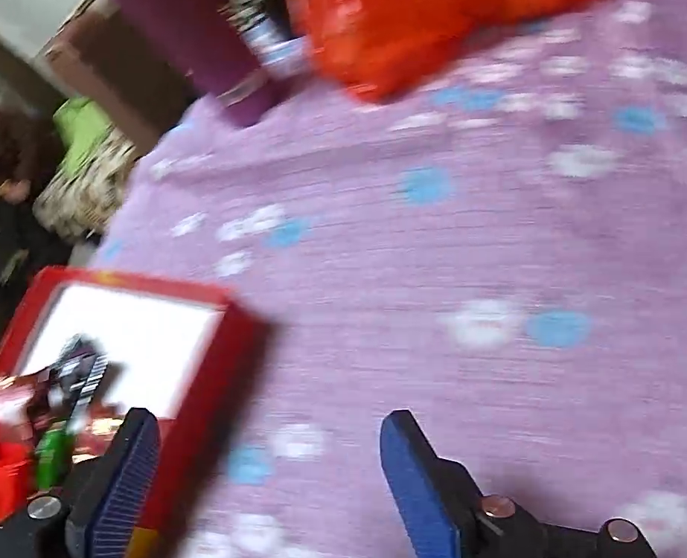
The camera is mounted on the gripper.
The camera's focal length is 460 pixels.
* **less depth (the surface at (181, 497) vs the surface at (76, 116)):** surface at (181, 497)
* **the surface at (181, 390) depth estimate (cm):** 19
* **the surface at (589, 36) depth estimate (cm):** 21
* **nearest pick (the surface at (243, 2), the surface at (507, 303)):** surface at (507, 303)
